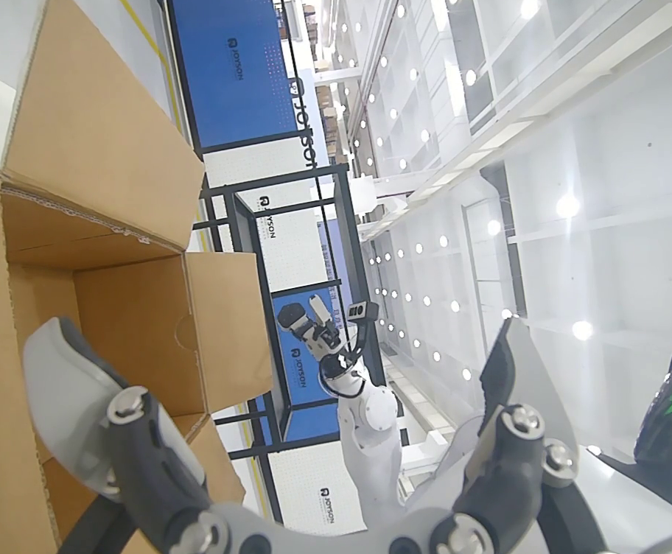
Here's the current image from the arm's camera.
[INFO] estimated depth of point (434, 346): 6783 millimeters
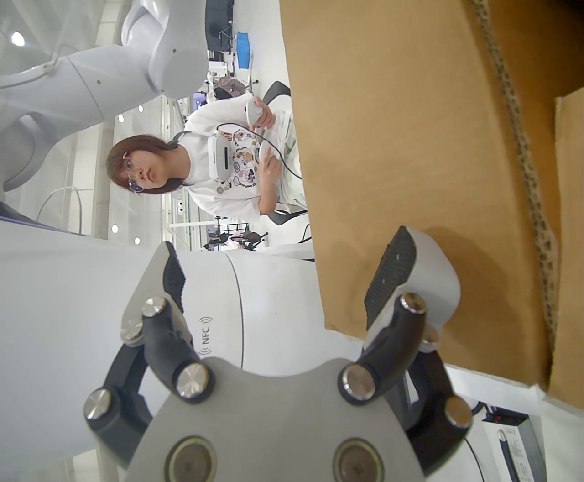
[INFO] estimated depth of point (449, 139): 86 millimeters
